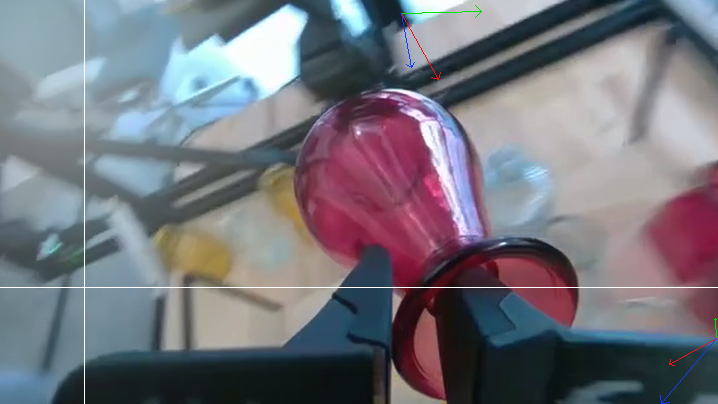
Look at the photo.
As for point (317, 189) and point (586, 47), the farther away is point (586, 47).
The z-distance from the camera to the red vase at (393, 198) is 11.3 cm.
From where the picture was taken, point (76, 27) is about 168.5 cm away.
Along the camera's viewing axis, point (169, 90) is 212.9 cm out.
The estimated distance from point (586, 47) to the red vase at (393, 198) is 50.4 cm.
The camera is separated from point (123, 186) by 56.7 cm.
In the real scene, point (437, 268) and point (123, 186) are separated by 58.6 cm, point to point.
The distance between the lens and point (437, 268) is 8.9 cm.
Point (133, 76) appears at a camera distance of 158.6 cm.
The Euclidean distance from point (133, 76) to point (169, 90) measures 56.2 cm.
